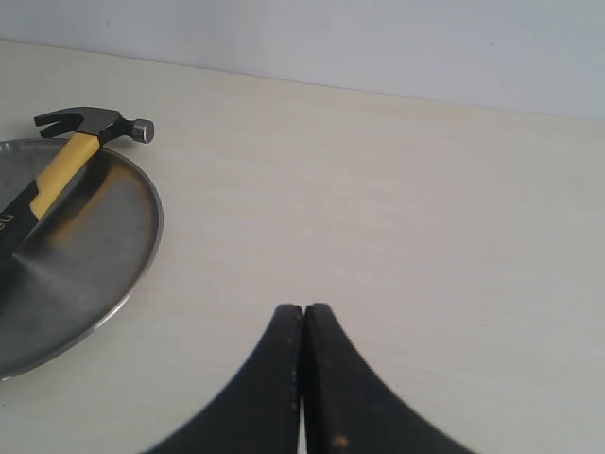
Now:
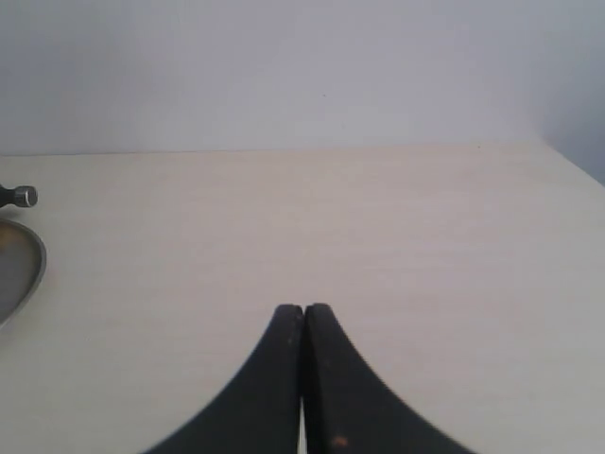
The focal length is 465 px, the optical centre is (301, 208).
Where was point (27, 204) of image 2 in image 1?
[145, 140]
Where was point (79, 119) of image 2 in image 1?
[199, 32]
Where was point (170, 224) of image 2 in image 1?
[287, 192]
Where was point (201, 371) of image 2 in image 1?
hidden
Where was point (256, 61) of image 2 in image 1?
out of view
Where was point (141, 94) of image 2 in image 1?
[270, 14]
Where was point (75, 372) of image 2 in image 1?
[189, 373]
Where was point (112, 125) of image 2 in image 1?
[232, 43]
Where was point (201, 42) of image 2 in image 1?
out of view
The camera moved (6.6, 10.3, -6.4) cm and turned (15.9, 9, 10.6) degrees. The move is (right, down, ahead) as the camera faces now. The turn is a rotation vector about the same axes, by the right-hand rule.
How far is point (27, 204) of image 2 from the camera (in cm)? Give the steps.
Same point in image 1: (145, 140)
Lens distortion: small
With the camera's turn undone = (145, 140) rotated by (-15.9, -9, -10.6) degrees = (59, 309)
Parallax in y = 309 - 204 = 105 px
Pixels from centre = 309 - 208 = 101 px
Depth = (focal length × move down - pixels from centre × move ahead) / parallax = (465 × 10.3 - 101 × (-6.4)) / 105 = (4789.5 - (-646.4)) / 105 = 5435.9 / 105 = 51.8 cm
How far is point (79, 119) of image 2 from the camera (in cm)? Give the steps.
Same point in image 1: (199, 32)
Lens distortion: small
With the camera's turn undone = (199, 32) rotated by (-15.9, -9, -10.6) degrees = (108, 191)
Parallax in y = 191 - 119 = 72 px
Pixels from centre = 191 - 208 = -17 px
Depth = (focal length × move down - pixels from centre × move ahead) / parallax = (465 × 10.3 - (-17) × (-6.4)) / 72 = (4789.5 - 108.8) / 72 = 4680.7 / 72 = 65.0 cm
